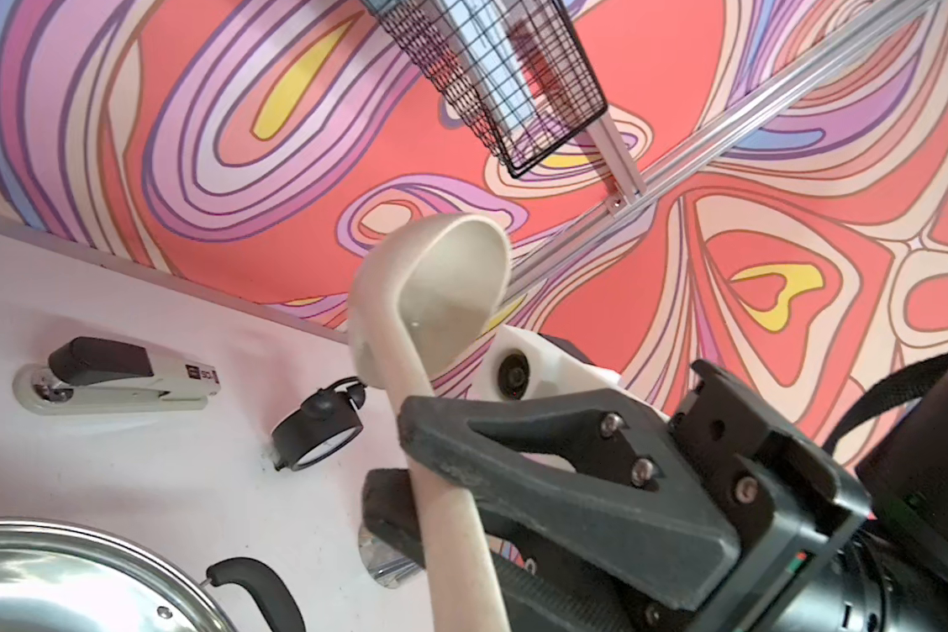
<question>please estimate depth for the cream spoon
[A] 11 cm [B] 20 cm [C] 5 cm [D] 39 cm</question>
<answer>A</answer>
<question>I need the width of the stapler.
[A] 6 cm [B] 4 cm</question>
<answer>A</answer>
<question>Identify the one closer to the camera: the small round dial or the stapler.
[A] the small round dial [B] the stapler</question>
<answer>B</answer>
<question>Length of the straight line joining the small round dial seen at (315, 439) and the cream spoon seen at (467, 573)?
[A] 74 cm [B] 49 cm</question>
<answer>B</answer>
